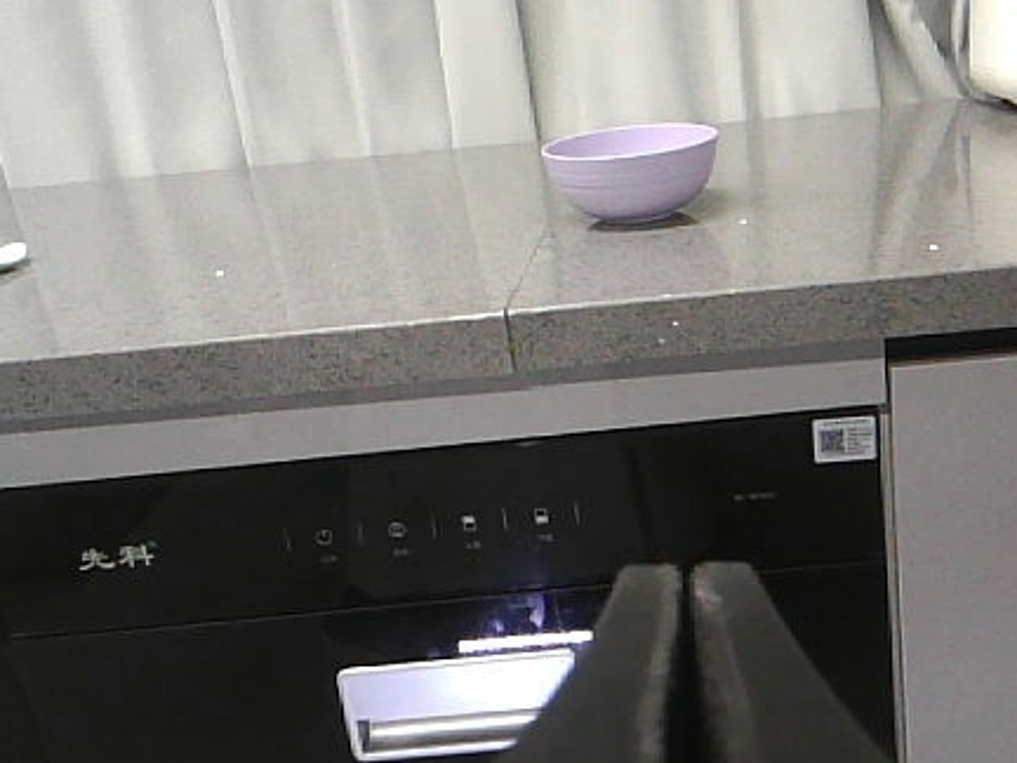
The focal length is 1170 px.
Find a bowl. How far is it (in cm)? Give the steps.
Location: (634, 173)
Edges: (551, 181), (711, 167)
Size in pixels = √((711 - 551)² + (181 - 167)²) = 161 px
Real size ≈ 11.6 cm
Depth = focal length × real size / size in pixels = 1170 × 11.6 / 161 = 84.3 cm
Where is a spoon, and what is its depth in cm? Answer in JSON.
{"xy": [1, 260], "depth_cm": 91.9}
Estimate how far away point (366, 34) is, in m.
1.26
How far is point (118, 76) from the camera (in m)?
1.29
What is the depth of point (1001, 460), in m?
0.76
